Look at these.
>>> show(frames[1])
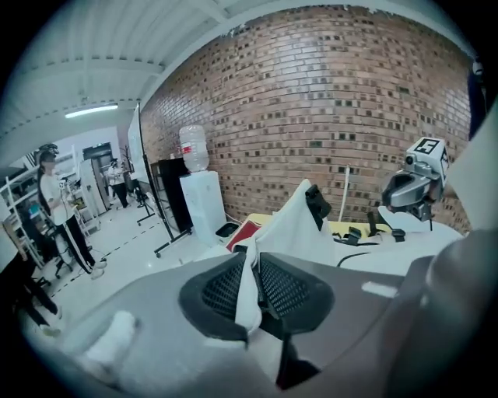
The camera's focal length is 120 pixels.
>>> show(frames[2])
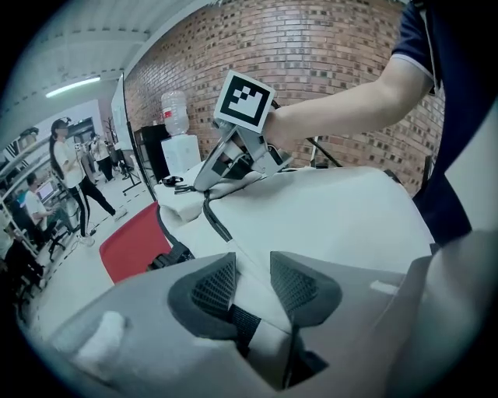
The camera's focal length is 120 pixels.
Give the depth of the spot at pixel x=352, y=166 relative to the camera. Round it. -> 0.77 m
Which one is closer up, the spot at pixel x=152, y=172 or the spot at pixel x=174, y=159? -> the spot at pixel x=174, y=159
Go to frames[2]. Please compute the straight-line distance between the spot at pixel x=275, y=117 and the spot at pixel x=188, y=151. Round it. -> 1.19 m
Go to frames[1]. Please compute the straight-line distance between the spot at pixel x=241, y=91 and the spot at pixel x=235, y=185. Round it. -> 0.92 m
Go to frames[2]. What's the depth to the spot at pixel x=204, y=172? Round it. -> 0.18 m
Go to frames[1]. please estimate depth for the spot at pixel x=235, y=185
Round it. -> 1.26 m
